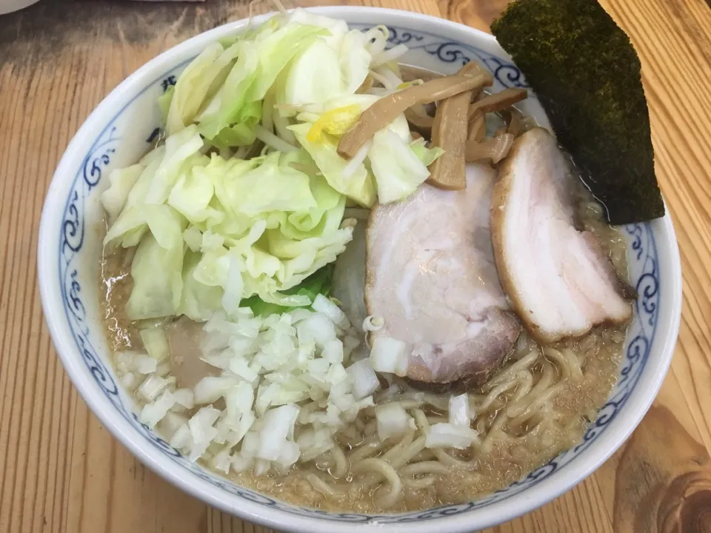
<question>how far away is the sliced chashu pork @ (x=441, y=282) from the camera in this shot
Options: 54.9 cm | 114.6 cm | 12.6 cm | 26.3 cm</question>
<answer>26.3 cm</answer>
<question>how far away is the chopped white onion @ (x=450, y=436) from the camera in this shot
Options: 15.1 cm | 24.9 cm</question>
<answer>24.9 cm</answer>
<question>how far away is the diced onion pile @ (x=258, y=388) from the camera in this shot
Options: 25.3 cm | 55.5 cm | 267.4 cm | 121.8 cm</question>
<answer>25.3 cm</answer>
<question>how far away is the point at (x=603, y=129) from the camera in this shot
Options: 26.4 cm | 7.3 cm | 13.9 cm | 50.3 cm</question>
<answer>26.4 cm</answer>
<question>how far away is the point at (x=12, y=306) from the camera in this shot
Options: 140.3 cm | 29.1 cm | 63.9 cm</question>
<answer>29.1 cm</answer>
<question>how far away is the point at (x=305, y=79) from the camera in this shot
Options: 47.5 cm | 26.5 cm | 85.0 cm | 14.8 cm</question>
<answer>26.5 cm</answer>
